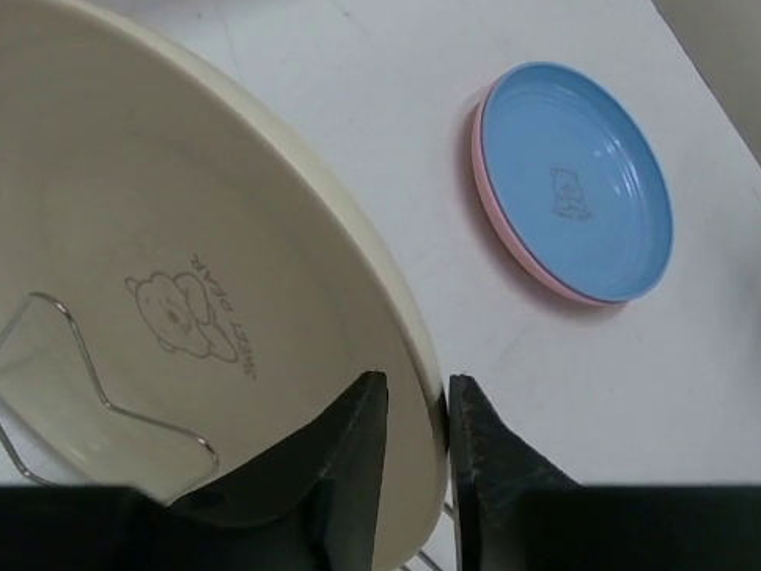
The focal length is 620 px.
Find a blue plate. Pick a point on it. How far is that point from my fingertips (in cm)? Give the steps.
Where the fingertips would meet: at (415, 388), depth ≈ 14.9 cm
Blue plate: at (569, 164), depth ≈ 50.7 cm
Ahead = object depth − fingertip depth = 50.7 − 14.9 = 35.8 cm
Right of the fingertips ≈ 11.4 cm
Down from the fingertips ≈ -14.4 cm
Straight-line distance = √(ahead² + right² + down²) = √(35.8² + 11.4² + (-14.4)²) = 40.2 cm
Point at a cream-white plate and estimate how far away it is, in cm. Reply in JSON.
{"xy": [123, 186], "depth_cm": 16.9}
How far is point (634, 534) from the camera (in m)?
0.032
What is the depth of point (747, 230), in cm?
68.6
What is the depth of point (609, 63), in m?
0.614
